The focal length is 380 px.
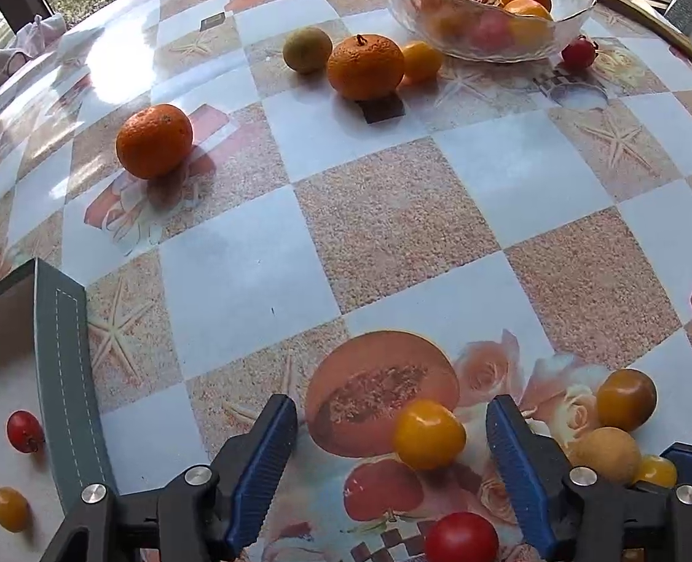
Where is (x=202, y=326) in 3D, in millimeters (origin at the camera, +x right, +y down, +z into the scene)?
(-56, 17, 139)

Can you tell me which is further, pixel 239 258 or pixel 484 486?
pixel 239 258

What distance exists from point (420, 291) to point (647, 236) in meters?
0.112

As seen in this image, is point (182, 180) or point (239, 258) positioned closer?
point (239, 258)

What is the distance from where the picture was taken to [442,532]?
0.091 m

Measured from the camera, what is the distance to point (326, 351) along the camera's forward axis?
0.428ft

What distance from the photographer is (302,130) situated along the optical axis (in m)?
0.170

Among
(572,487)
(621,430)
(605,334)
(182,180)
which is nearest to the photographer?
(572,487)

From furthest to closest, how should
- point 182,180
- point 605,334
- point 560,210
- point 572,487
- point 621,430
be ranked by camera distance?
point 182,180, point 560,210, point 605,334, point 621,430, point 572,487

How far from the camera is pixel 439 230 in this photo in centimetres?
14.3

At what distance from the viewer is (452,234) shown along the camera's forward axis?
0.141 metres

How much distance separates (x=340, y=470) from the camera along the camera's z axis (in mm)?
115

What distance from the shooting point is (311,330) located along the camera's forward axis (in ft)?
0.439

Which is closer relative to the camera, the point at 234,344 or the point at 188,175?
the point at 234,344

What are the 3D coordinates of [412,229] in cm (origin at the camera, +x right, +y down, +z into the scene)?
(2.5, -2.0, 14.4)

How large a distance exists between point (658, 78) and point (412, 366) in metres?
0.269

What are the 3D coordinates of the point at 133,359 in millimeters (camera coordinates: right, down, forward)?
(-90, 31, 138)

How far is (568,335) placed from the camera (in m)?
0.122

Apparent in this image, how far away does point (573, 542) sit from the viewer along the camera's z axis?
0.170 ft

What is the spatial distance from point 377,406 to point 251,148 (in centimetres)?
12.8

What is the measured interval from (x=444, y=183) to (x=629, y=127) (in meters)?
0.125

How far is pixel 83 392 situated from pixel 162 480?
0.049m

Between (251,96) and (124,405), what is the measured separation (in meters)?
0.164
